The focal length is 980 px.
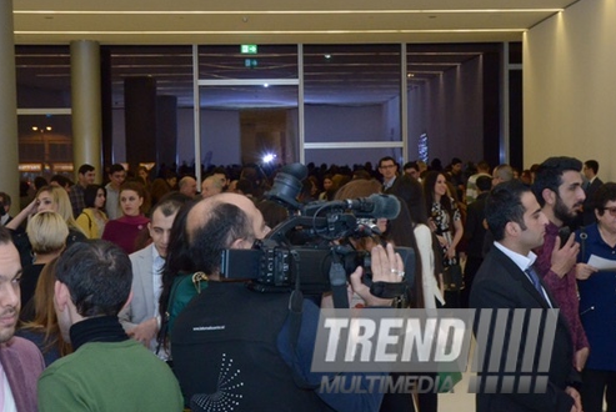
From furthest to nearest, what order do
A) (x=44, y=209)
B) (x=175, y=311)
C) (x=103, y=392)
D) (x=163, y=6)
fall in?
(x=163, y=6) > (x=44, y=209) > (x=175, y=311) > (x=103, y=392)

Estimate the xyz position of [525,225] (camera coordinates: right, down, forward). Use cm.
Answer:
(86, 8, 390)

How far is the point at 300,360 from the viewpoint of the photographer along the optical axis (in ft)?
8.08

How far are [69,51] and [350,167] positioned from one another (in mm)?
5557

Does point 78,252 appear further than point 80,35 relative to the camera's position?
No

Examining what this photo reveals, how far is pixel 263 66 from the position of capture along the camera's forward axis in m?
18.0

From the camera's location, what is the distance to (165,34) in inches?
642

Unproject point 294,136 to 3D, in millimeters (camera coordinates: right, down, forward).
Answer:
(-259, -1298, 18319)

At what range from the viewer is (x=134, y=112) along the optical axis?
1836 centimetres

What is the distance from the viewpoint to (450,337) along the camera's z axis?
5079mm

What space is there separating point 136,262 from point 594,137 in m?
9.60

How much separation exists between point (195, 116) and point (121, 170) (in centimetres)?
571

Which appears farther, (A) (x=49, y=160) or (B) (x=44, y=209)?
(A) (x=49, y=160)

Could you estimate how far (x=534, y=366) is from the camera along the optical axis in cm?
391

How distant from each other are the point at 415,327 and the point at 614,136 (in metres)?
8.98

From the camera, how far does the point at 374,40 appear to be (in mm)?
17675

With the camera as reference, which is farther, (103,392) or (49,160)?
(49,160)

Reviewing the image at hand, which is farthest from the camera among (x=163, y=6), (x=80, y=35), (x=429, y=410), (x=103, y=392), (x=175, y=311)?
(x=80, y=35)

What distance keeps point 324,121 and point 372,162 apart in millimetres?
1211

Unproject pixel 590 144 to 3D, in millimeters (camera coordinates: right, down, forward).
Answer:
(3732, -817, 13074)

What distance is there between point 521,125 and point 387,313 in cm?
1604

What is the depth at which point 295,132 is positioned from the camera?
719 inches

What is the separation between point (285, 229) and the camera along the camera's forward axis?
252 centimetres
